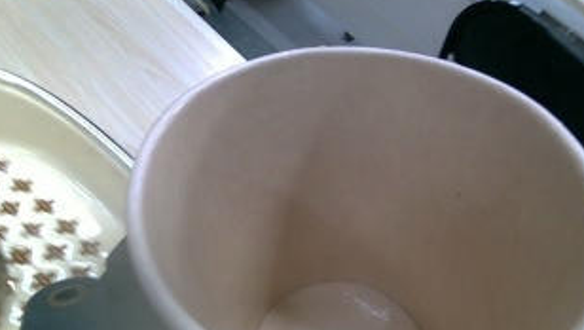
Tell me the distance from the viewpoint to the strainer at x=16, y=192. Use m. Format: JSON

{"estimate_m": 0.159}

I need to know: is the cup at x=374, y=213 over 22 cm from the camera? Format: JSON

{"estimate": false}

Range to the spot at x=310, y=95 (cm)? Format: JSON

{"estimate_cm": 10.5}

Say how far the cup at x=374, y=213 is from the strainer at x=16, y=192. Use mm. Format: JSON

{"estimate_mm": 135}

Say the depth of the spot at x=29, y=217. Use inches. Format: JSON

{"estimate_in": 6.1}

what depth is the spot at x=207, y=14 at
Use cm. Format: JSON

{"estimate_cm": 173.6}

